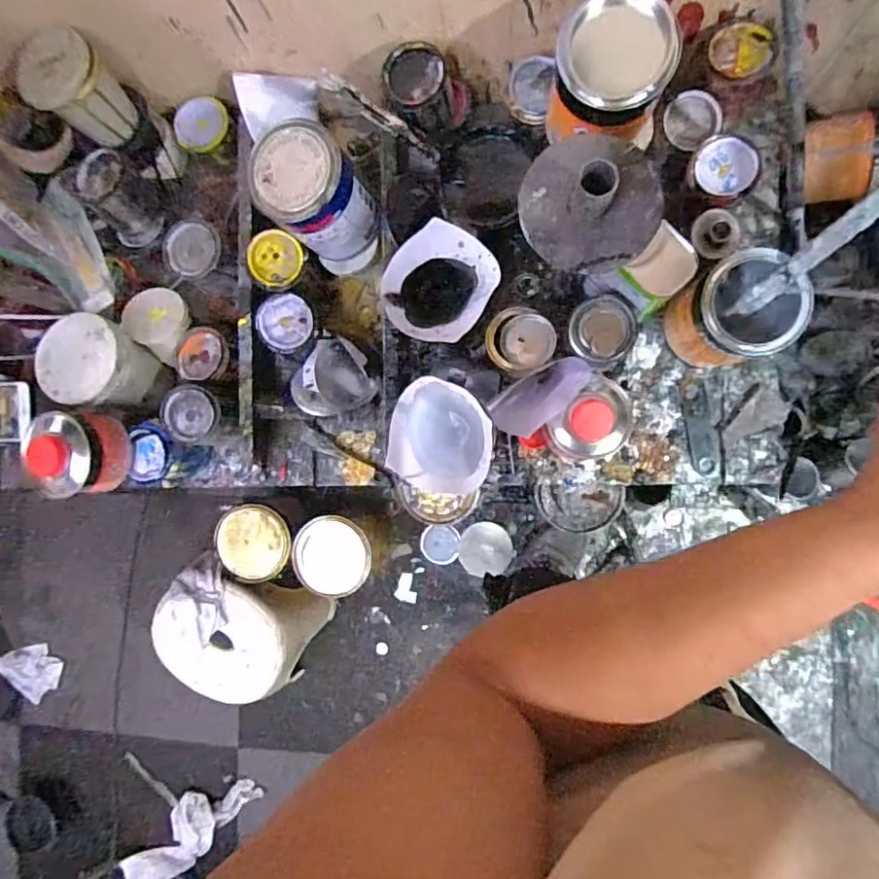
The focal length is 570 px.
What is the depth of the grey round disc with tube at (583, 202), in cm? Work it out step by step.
Edge pixels: (517, 202), (664, 202)
True size ≈ 11.4 cm
Apparent size = 664 − 517 = 147 px
Distance = focal length × true size / apparent size = 570 × 11.4 / 147 = 44.2 cm
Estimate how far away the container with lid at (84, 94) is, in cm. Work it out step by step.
Edge pixels: (32, 35), (118, 147)
True size ≈ 16.4 cm
Apparent size = √((118 − 32)² + (147 − 35)²) = 141 px
Distance = focal length × true size / apparent size = 570 × 16.4 / 141 = 66.3 cm
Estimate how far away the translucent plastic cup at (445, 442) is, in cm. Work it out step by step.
Edge pixels: (436, 377), (436, 495)
True size ≈ 13.1 cm
Apparent size = 495 − 377 = 118 px
Distance = focal length × true size / apparent size = 570 × 13.1 / 118 = 63.3 cm
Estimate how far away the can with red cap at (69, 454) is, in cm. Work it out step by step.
Edge pixels: (20, 454), (132, 454)
True size ≈ 13.4 cm
Apparent size = 132 − 20 = 112 px
Distance = focal length × true size / apparent size = 570 × 13.4 / 112 = 68.2 cm
